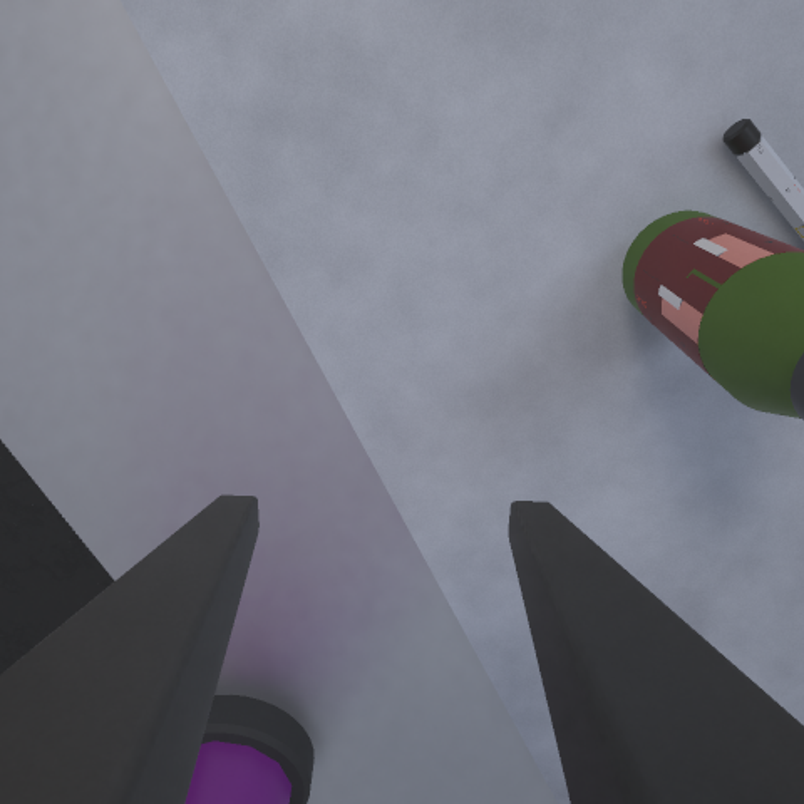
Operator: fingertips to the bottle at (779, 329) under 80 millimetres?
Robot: Nope
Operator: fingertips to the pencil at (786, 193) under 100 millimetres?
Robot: Nope
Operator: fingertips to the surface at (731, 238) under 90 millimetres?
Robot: Nope
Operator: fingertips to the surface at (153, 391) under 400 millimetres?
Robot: Yep
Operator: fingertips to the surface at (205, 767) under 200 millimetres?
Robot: Nope
